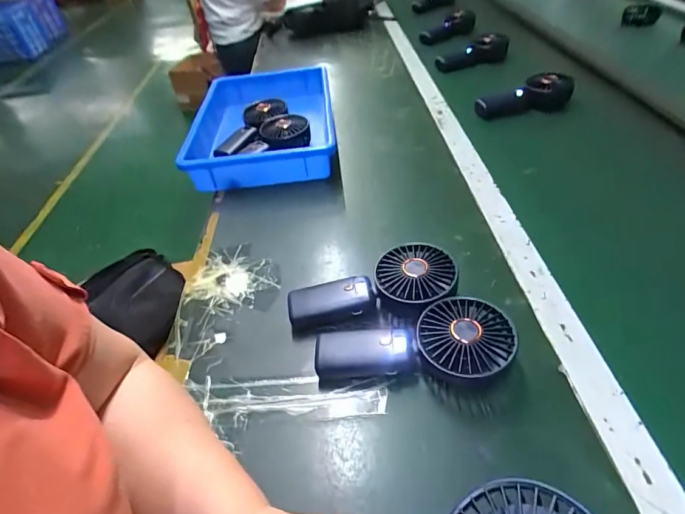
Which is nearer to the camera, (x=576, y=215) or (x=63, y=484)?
(x=63, y=484)

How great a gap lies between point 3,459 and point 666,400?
152.0 cm

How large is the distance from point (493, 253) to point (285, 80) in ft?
1.916

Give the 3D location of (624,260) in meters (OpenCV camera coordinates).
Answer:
(0.775, 0.009, 1.083)

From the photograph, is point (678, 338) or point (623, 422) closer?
point (623, 422)

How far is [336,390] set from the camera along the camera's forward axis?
14.73 inches

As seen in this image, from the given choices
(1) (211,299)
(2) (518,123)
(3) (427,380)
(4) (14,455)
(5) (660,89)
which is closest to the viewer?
(4) (14,455)

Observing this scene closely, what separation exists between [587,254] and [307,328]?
987 millimetres

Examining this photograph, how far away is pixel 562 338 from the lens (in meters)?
0.404

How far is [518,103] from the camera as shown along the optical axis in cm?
76.6

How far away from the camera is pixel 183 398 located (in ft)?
1.098

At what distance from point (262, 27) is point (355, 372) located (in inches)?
63.24

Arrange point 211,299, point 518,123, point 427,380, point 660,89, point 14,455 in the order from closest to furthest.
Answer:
point 14,455 < point 427,380 < point 211,299 < point 518,123 < point 660,89

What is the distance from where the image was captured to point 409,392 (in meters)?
0.369

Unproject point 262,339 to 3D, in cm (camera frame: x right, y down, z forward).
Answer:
(-8.7, 8.9, 42.7)

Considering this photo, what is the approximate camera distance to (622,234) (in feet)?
3.450

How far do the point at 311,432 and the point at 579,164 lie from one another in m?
0.896

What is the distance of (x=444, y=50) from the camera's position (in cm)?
105.4

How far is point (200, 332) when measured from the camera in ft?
1.440

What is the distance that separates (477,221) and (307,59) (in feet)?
3.202

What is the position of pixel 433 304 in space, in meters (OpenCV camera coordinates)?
(0.089, 0.046, 0.386)

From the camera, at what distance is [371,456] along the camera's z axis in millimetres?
334

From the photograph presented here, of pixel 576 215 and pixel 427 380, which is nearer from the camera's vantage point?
pixel 427 380
